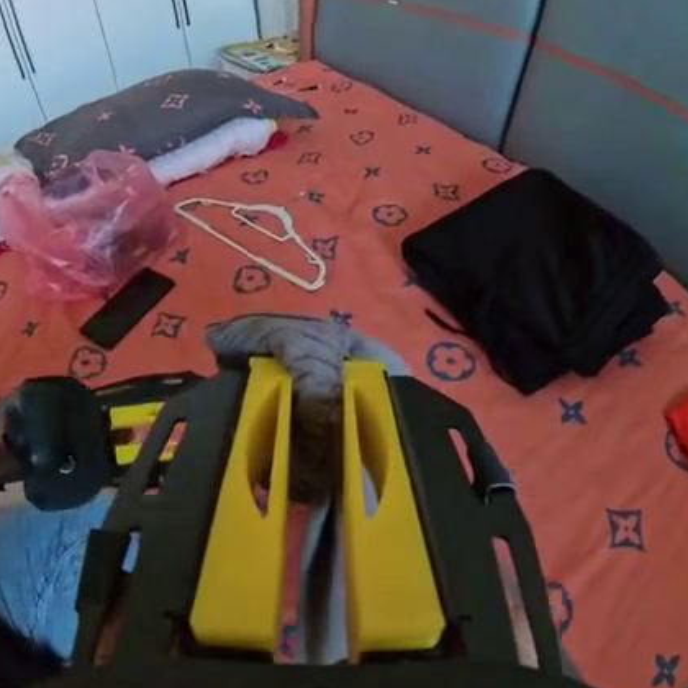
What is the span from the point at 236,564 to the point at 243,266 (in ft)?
2.739

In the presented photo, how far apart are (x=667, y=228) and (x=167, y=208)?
1.040 m

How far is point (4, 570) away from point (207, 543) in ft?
1.659

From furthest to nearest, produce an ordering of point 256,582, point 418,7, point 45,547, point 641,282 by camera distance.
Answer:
1. point 418,7
2. point 641,282
3. point 45,547
4. point 256,582

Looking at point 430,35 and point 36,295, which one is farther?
point 430,35

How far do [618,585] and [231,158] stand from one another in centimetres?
120.7

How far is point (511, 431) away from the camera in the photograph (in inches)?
25.61

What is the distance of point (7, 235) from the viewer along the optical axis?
0.730 metres

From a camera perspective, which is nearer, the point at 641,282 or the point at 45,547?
the point at 45,547

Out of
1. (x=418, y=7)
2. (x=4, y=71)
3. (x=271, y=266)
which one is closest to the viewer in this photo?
(x=271, y=266)

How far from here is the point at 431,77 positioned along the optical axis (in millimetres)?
1207

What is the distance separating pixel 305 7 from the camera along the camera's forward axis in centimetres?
148.5

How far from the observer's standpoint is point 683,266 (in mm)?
818

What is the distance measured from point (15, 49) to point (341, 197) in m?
2.007

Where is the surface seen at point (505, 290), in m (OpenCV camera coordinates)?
(0.256, -0.084, 0.709)

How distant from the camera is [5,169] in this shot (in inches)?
36.69

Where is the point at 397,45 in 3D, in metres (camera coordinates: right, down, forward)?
(0.179, -0.912, 1.254)

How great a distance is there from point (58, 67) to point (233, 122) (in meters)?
1.581

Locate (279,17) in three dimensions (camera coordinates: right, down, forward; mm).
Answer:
(-301, -1699, 2052)

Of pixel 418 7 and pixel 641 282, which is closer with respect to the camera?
pixel 641 282

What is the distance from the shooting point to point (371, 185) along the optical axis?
1.035 metres

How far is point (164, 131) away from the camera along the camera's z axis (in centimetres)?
99.4

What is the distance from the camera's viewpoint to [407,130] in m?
1.209
